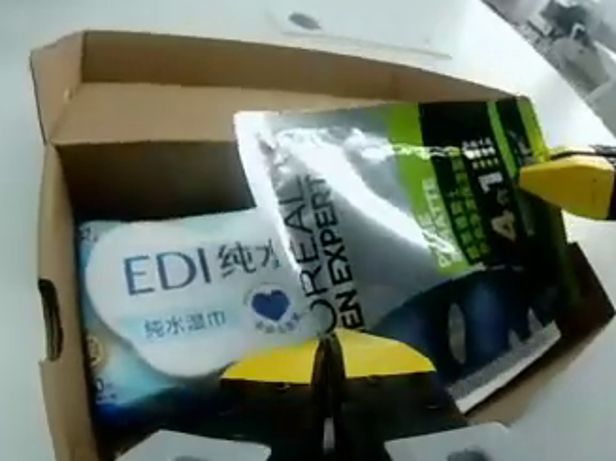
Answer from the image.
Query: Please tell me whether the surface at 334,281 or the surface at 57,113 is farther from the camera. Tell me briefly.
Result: Farther: the surface at 57,113
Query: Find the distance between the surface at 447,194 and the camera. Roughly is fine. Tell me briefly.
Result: The surface at 447,194 sits about 159 mm away.
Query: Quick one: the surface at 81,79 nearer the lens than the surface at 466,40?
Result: yes
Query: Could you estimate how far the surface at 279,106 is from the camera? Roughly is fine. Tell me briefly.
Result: 300 mm from the camera.
